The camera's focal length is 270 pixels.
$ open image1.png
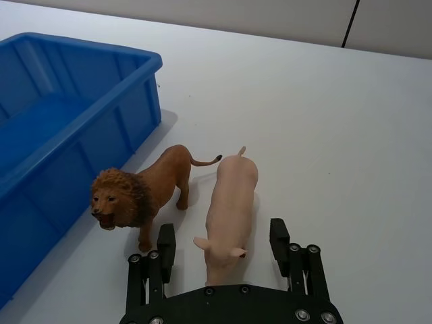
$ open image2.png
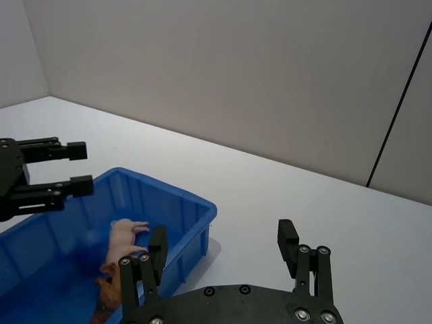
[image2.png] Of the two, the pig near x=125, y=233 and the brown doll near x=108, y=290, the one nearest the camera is the brown doll.
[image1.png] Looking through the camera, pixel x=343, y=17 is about sixteen inches away.
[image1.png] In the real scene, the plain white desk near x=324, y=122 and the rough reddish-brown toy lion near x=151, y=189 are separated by nine inches, point to point.
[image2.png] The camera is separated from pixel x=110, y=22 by twenty-five inches.
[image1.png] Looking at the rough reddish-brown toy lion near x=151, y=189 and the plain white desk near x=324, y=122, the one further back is the plain white desk.
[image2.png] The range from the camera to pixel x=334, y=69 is seventeen inches.
